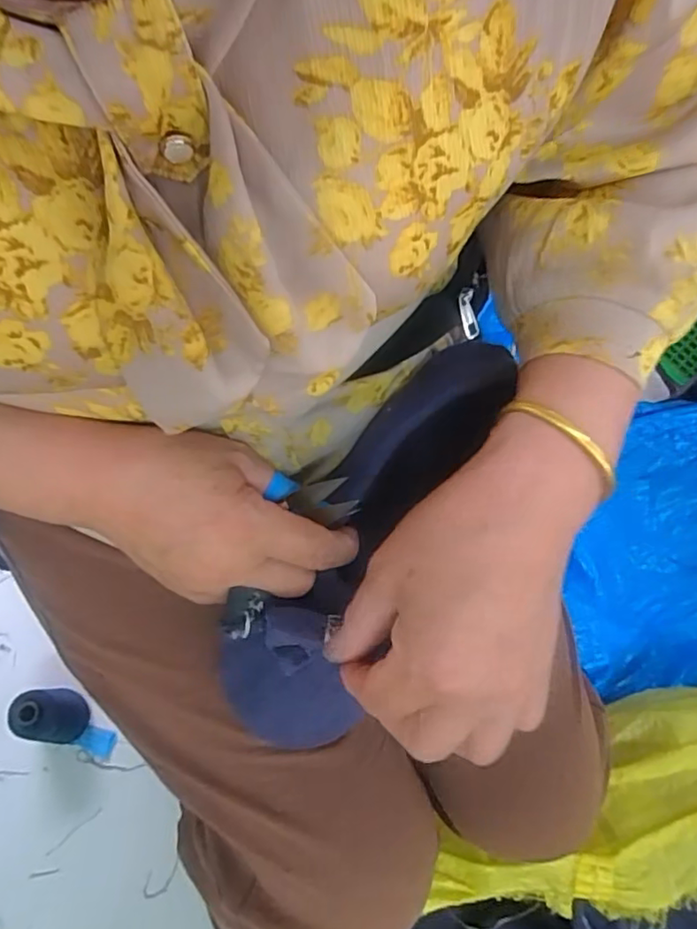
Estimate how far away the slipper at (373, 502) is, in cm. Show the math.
Edge pixels: (468, 342), (277, 749)
Real span parallel to the image plane ≈ 24.8 cm
Apparent span = sqrt((468 - 277)^2 + (749 - 342)^2) = 450 px
Focal length ≈ 580 px
Depth = focal length * real span / apparent span = 580 * 24.8 / 450 = 32.0 cm
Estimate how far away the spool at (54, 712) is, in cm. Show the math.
Edge pixels: (7, 716), (91, 716)
Real span parallel to the image plane ≈ 9.8 cm
Apparent span = 91 - 7 = 84 px
Depth = focal length * real span / apparent span = 580 * 9.8 / 84 = 67.7 cm
